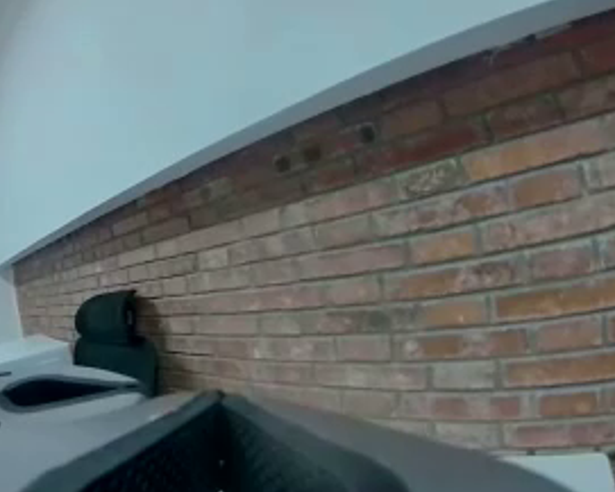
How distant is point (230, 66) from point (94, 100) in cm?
53.8

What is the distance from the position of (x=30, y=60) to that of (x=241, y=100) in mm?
1330

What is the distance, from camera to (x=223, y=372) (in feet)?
2.78

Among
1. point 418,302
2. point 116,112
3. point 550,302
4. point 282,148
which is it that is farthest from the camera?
point 116,112

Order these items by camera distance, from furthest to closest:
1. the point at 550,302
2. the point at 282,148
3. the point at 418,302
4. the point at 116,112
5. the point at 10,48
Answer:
1. the point at 10,48
2. the point at 116,112
3. the point at 282,148
4. the point at 418,302
5. the point at 550,302

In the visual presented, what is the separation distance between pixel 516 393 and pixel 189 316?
2.511 ft

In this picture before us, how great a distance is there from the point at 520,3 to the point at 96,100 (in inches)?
39.44

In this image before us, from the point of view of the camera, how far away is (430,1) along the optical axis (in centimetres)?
41.9

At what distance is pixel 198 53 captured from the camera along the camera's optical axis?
62.0 centimetres

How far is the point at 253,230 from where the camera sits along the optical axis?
0.77 metres

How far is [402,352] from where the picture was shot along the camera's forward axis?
62.7 cm

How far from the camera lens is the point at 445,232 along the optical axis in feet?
1.90

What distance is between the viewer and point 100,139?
82.0cm

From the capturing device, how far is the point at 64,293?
51.25 inches

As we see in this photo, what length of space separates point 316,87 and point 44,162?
1.12 metres

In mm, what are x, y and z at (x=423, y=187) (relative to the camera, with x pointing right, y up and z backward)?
(201, 100, -590)

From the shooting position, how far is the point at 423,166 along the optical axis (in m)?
0.59

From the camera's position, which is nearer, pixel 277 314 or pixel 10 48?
pixel 277 314

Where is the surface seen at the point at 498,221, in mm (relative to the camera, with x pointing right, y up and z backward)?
(309, 38, -539)

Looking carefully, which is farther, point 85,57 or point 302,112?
point 85,57

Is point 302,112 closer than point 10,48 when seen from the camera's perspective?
Yes

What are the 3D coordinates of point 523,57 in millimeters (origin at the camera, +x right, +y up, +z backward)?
(358, 293, -485)

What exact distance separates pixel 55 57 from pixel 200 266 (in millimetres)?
1004
